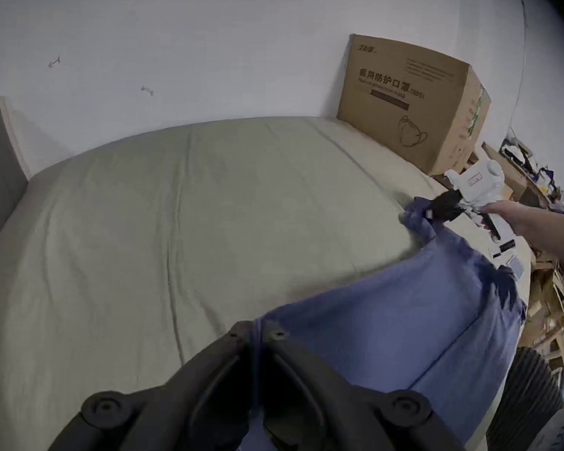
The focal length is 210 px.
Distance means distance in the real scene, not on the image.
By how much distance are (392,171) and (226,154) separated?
0.526 meters

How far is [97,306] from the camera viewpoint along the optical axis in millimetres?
199

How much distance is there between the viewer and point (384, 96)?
2.567ft

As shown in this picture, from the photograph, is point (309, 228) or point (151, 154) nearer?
point (309, 228)

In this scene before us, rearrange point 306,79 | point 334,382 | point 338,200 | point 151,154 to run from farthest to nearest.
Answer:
1. point 306,79
2. point 151,154
3. point 338,200
4. point 334,382

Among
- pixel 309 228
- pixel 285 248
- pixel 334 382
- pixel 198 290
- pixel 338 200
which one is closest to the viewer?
pixel 334 382

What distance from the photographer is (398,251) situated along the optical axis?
367 millimetres

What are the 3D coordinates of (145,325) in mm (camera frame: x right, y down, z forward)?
(-166, 123, 203)

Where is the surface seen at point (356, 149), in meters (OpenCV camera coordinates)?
(0.279, -0.279, 0.721)

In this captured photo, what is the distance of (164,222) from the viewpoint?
0.332m

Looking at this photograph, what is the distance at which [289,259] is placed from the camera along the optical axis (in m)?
0.317

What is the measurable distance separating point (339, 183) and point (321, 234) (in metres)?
0.198

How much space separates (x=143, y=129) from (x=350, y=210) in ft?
2.584

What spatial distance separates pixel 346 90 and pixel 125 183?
110.1 centimetres

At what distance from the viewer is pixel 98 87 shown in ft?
1.434

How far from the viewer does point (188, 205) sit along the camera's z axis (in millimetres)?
372

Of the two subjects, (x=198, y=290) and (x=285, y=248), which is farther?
(x=285, y=248)

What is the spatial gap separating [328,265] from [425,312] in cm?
17.8

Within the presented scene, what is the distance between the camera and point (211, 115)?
2.513ft

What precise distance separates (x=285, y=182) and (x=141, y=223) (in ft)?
1.027

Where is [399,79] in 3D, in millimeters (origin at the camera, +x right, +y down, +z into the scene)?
(524, -624, 681)

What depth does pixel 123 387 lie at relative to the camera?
0.460ft
